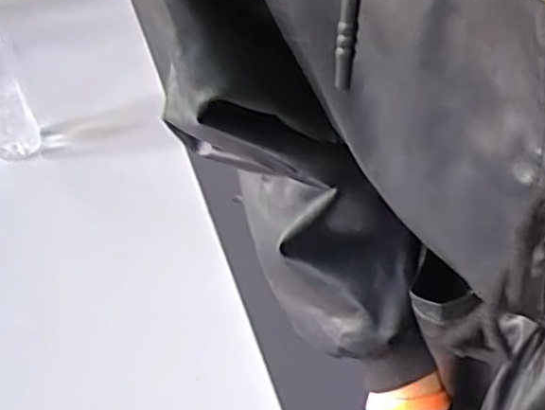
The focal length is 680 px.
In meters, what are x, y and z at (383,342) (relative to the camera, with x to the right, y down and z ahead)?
(0.071, 0.088, 0.421)

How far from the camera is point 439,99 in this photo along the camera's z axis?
238 millimetres

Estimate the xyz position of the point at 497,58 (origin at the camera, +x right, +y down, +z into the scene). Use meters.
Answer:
(0.070, -0.046, 0.209)

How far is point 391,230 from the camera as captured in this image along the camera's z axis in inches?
16.53

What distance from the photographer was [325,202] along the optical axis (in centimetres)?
41.3

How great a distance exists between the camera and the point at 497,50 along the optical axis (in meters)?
0.208

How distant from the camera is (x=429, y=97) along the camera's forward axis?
9.52 inches

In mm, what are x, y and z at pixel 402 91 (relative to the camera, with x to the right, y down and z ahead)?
(48, -42, 251)

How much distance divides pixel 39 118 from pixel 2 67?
8.5 centimetres

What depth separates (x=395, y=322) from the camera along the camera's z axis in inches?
16.47

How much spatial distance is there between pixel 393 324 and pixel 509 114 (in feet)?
0.750

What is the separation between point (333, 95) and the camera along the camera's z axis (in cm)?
27.8

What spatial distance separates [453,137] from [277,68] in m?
0.093

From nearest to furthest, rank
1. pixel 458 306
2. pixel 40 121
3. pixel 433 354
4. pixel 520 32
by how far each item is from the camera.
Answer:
pixel 520 32, pixel 458 306, pixel 433 354, pixel 40 121

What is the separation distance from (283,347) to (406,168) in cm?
34.4

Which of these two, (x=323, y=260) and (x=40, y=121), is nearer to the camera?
(x=323, y=260)

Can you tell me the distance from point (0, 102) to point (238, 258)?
35.4 cm

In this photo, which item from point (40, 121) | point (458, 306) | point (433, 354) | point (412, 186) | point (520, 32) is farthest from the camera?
point (40, 121)

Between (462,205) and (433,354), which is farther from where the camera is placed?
(433,354)

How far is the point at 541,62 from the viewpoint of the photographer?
0.190 meters

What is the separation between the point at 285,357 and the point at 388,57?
14.84 inches

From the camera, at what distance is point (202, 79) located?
302 millimetres

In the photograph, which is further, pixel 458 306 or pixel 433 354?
pixel 433 354
